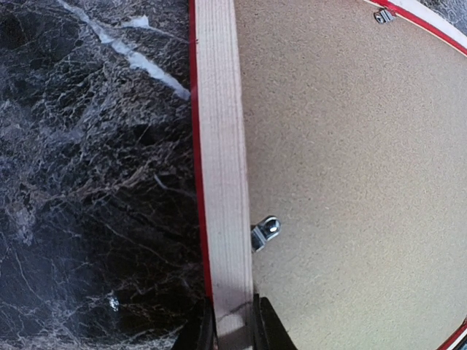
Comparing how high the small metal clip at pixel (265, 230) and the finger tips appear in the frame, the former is higher.
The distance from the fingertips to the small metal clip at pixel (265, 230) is 0.04 metres.
